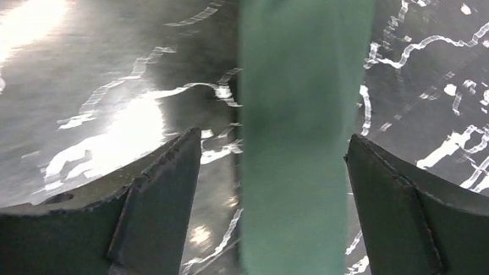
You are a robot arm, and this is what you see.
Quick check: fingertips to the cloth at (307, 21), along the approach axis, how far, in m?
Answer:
0.061
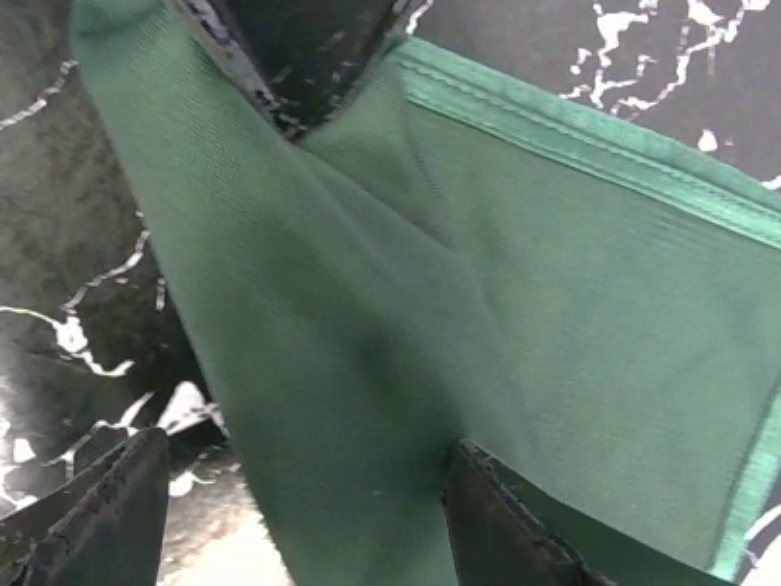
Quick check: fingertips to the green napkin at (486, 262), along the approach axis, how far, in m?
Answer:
0.044
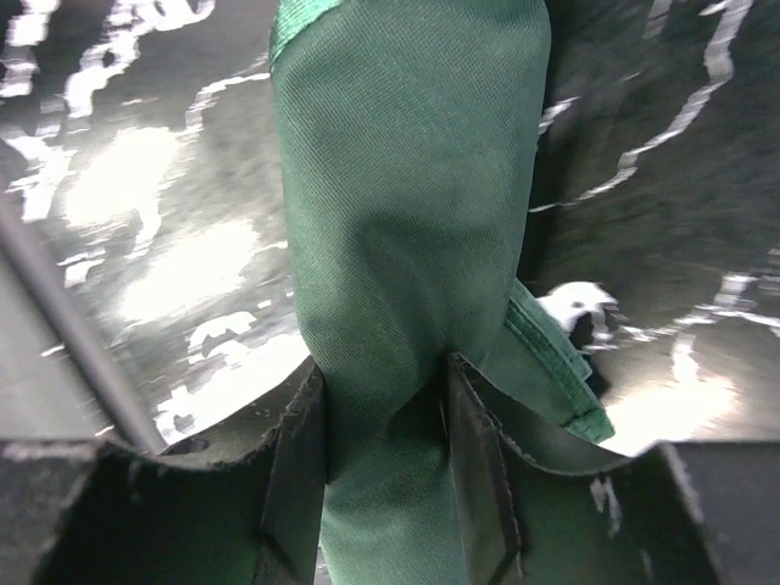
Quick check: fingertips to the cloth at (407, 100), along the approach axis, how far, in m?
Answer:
0.012
